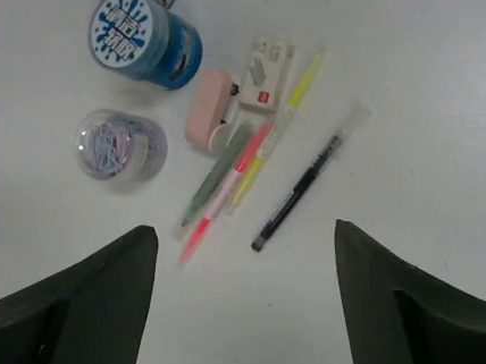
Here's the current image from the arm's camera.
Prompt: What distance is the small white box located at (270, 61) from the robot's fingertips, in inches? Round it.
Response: 9 in

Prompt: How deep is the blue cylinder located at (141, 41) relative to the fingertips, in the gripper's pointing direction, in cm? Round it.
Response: 21 cm

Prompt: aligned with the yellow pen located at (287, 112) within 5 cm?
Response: no

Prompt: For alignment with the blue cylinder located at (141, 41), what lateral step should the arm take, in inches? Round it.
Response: left 3 in

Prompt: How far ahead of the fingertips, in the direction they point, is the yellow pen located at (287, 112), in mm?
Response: 182 mm

